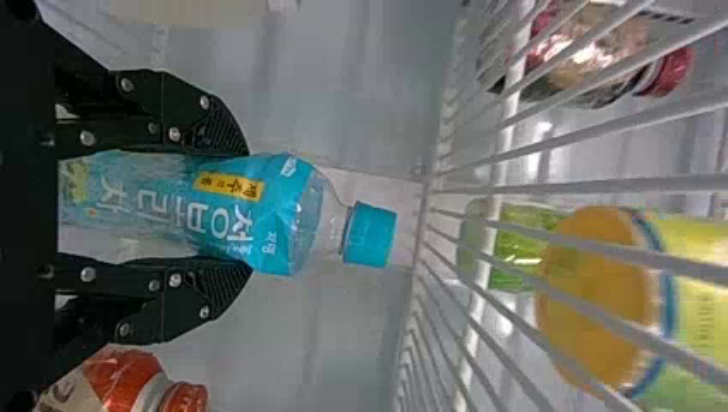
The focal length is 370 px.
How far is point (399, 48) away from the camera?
0.371 meters

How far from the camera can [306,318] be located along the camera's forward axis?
15.06 inches

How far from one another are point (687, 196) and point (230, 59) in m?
0.490

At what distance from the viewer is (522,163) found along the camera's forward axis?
0.388 metres

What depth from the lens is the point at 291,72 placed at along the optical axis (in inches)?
14.60

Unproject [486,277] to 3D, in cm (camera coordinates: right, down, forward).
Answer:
(6.2, 3.9, 19.8)

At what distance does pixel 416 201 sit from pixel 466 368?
19.6cm

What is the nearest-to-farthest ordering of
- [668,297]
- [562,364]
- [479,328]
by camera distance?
[668,297], [562,364], [479,328]

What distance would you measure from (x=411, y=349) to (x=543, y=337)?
24.6cm

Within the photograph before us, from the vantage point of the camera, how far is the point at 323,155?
37.6 centimetres

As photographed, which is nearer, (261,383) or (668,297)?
(668,297)

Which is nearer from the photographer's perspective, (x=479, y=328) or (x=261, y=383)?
(x=479, y=328)

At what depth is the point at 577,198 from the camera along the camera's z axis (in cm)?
39.2

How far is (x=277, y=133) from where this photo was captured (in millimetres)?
374

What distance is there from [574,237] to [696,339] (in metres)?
0.036

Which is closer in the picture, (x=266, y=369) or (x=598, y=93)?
(x=598, y=93)

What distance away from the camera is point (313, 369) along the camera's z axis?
385mm

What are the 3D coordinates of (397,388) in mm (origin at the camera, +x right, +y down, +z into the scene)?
(27, 183, 368)

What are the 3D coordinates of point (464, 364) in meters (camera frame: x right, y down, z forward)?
(0.051, 0.086, 0.199)

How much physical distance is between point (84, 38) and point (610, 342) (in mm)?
375

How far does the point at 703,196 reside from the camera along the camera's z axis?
37.3 centimetres

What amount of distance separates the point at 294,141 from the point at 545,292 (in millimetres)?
301

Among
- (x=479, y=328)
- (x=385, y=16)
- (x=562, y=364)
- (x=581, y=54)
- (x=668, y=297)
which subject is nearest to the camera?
(x=668, y=297)
